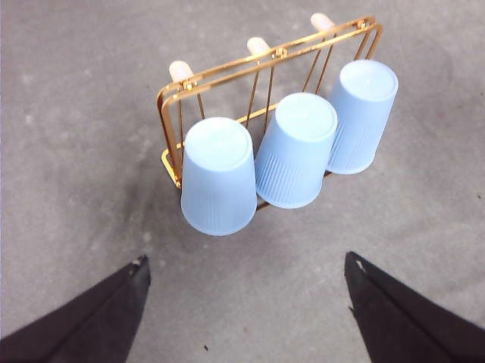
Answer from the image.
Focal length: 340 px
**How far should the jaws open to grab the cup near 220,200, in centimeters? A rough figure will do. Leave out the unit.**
6

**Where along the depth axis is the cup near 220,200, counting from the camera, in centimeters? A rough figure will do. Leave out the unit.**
29

